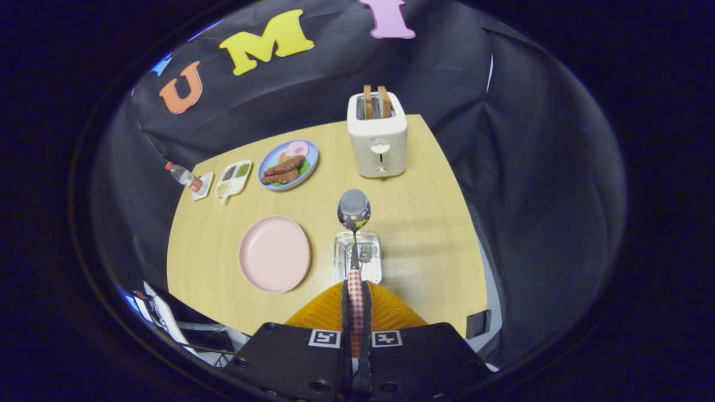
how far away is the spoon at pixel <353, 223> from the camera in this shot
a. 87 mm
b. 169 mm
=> b.
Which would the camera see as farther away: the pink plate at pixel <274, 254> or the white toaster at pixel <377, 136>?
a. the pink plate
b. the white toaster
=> a.
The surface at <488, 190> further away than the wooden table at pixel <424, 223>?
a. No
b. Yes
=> b.
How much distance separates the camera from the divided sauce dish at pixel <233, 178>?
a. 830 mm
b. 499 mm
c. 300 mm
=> b.
